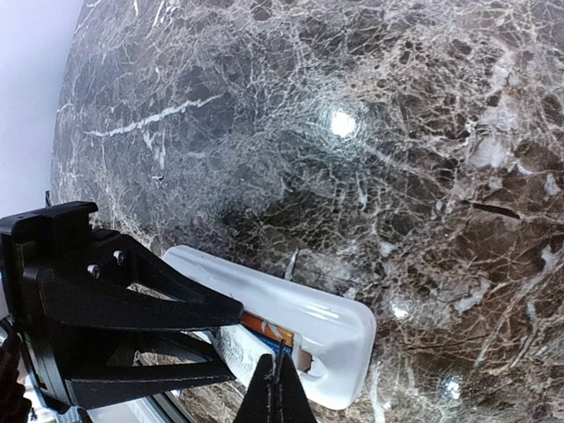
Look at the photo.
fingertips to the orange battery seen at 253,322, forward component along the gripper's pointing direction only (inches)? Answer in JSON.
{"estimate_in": 1.2}
